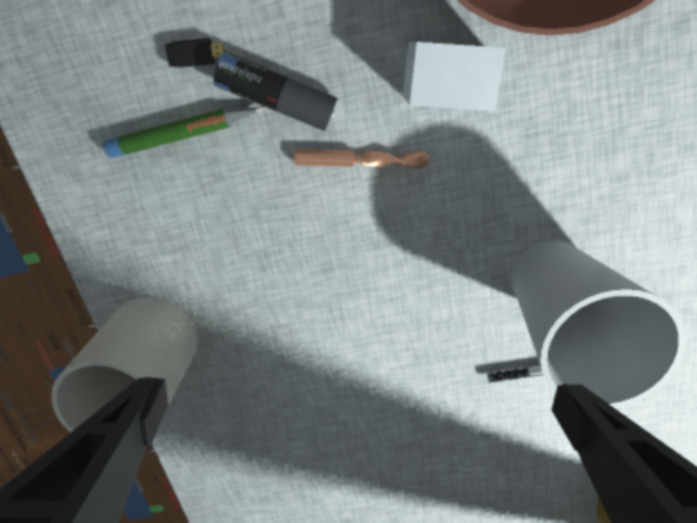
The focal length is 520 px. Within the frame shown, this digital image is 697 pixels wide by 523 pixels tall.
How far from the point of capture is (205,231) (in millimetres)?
353

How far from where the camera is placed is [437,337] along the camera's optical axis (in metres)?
0.383

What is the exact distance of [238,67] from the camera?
0.294 metres

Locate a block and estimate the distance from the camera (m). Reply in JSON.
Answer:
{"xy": [453, 76], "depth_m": 0.269}

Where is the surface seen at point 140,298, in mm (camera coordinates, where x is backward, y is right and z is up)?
(-372, -149, -26)

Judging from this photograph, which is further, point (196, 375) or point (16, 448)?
point (16, 448)

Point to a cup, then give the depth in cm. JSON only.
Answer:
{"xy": [600, 333], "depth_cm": 32.7}

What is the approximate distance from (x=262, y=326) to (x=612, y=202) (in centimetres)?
25.1

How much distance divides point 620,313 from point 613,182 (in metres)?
0.083

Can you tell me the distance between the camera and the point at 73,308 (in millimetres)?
1118

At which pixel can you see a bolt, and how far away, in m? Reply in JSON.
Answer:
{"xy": [514, 374], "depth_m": 0.382}

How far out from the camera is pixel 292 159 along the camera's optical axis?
0.333 m

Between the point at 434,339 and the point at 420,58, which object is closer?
the point at 420,58

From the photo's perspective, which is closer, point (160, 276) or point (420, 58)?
point (420, 58)

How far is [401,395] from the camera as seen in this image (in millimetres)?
403

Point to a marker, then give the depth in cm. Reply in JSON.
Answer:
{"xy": [176, 131], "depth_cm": 31.5}

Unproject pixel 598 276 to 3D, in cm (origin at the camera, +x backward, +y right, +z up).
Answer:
(-27.9, 13.2, -0.8)

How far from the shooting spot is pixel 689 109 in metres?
0.318

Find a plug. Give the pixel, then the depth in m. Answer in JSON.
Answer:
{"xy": [193, 53], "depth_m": 0.301}

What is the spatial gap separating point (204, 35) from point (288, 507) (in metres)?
0.376

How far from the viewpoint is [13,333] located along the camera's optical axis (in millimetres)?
1144

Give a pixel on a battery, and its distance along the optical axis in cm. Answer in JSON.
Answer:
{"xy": [273, 90], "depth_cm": 29.7}

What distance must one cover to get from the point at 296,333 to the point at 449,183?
15.2 cm
